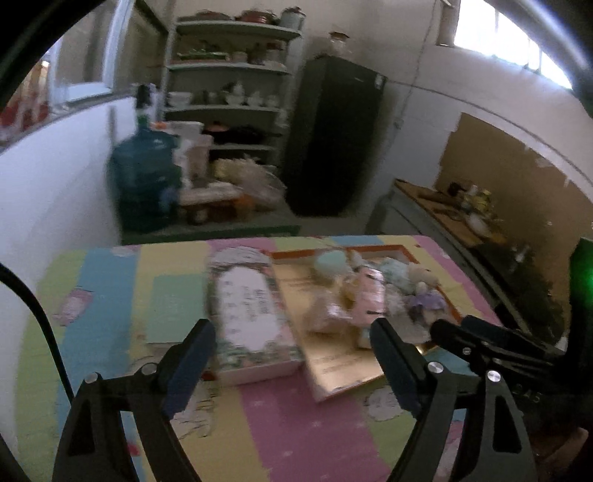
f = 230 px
**Question:** What's the distance to point x=367, y=376 from the camera position? Use cm.
**Answer:** ~25.0 cm

**Question:** What's the distance to the box at x=334, y=253 from the camera position? Use cm.
**Answer:** ~35.6 cm

**Question:** What's the distance to point x=336, y=229 from the camera position? Use cm.
**Answer:** ~205.3 cm

**Question:** What's the distance to point x=408, y=157 from the camera position? Use cm.
**Answer:** ~157.2 cm

**Question:** What's the distance to point x=282, y=306 from the camera position? Use cm.
**Answer:** ~25.5 cm

